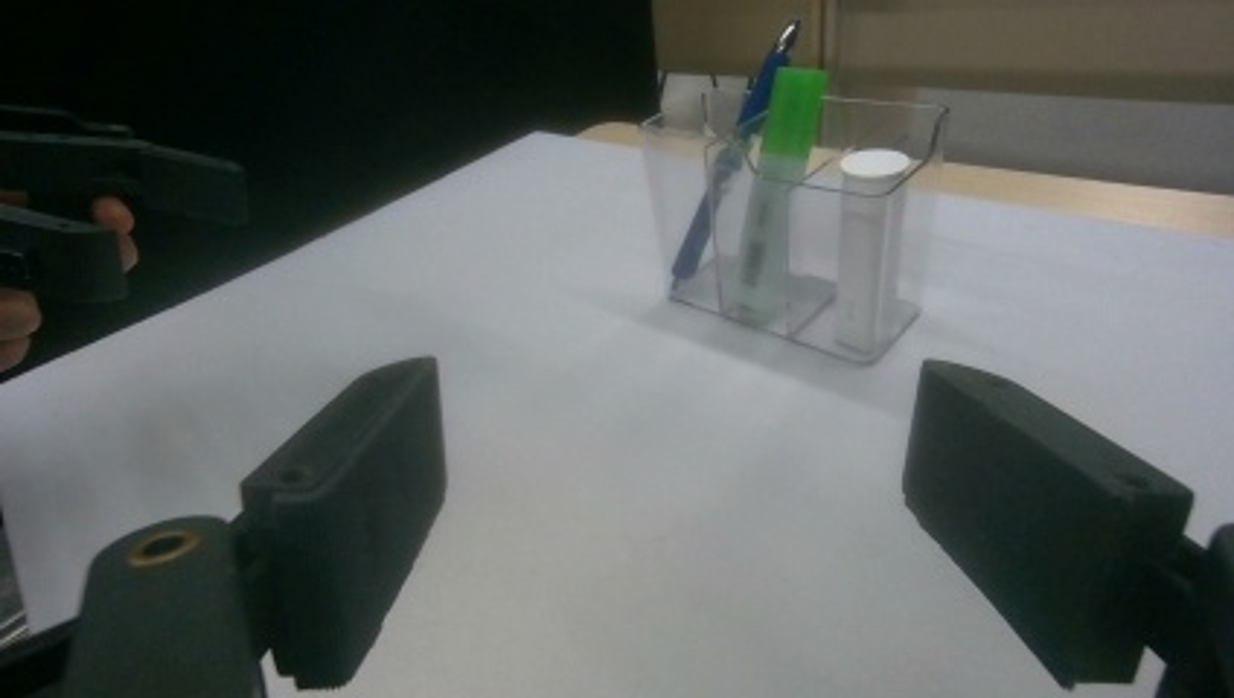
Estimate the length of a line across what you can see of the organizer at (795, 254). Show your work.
True span ≈ 12.9 cm
Opposite edges: (657, 213), (930, 236)
Span in pixels = √((930 - 657)² + (236 - 213)²) = 274 px
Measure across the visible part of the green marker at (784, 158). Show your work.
True span ≈ 12.0 cm
Opposite edges: (753, 320), (802, 69)
Span in pixels = √((802 - 753)² + (320 - 69)²) = 256 px
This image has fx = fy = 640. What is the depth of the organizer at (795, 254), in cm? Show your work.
Distance = focal length · true span / span in pixels = 640 · 12.9 / 274 = 30.1 cm
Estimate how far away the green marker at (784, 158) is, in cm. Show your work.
Distance = focal length · true span / span in pixels = 640 · 12.0 / 256 = 30.0 cm
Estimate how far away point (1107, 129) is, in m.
2.001
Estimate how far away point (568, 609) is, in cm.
22.3
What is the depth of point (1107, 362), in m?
0.271
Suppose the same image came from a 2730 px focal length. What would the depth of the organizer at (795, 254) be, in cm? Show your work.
Distance = focal length · true span / span in pixels = 2730 · 12.9 / 274 = 128.5 cm
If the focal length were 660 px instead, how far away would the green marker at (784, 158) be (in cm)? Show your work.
Distance = focal length · true span / span in pixels = 660 · 12.0 / 256 = 30.9 cm
